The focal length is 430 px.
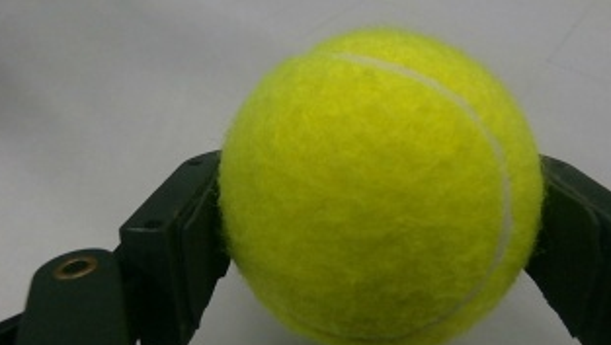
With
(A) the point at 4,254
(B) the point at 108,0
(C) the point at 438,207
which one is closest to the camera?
(C) the point at 438,207

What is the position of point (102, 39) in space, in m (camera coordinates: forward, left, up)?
(0.240, 0.111, 0.073)

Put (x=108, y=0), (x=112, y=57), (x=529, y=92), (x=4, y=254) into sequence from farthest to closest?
(x=108, y=0), (x=112, y=57), (x=529, y=92), (x=4, y=254)

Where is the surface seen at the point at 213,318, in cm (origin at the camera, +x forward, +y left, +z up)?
(13.1, 2.7, -4.4)

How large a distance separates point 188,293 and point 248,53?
0.182 metres

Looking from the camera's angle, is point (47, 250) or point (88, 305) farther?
point (47, 250)

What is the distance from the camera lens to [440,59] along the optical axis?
61mm

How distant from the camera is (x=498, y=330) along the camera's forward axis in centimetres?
12.5

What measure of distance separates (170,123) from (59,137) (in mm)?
46

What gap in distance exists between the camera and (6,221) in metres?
0.158

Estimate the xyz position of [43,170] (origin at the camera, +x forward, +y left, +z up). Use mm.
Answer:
(174, 102, 1)

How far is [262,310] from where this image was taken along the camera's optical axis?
0.433 feet

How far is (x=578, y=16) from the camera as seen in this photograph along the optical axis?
0.258 meters

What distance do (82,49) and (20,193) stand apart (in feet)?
0.329

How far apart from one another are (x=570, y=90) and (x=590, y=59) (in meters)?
0.039

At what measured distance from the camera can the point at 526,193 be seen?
0.192 feet

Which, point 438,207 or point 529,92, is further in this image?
point 529,92

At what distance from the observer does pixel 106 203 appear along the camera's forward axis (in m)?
0.162

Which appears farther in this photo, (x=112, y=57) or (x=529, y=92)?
(x=112, y=57)

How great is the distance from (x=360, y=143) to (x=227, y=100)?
15.9 centimetres

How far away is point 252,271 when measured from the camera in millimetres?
65

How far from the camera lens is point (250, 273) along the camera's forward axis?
0.215ft
